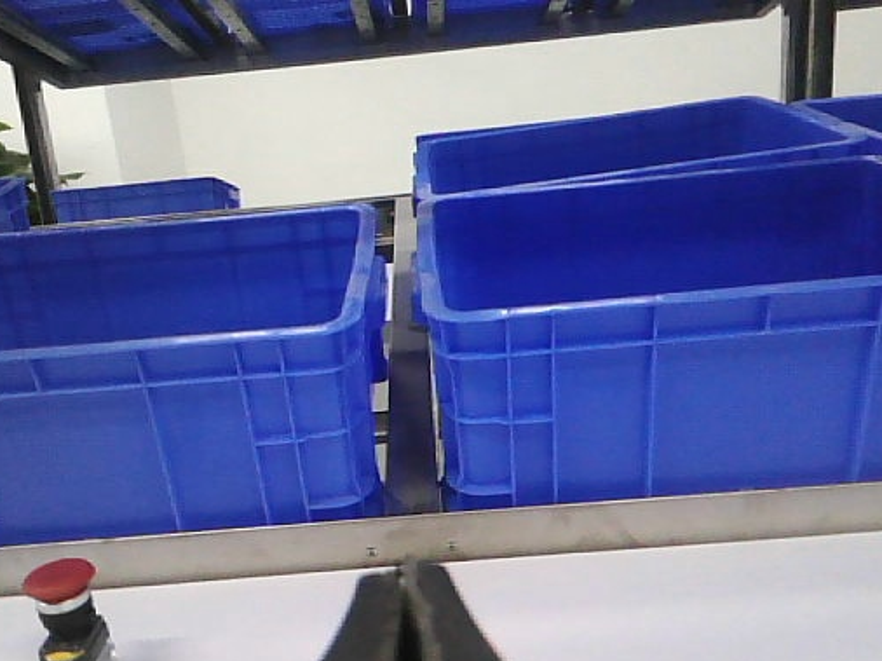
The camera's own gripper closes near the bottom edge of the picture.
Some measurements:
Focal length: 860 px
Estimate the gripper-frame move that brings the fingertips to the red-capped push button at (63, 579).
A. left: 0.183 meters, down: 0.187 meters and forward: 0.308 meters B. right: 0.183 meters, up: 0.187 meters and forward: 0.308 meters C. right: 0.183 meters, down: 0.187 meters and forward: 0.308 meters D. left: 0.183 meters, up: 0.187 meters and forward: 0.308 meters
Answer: A.
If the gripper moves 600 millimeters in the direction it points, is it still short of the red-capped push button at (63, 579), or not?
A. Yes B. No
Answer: B.
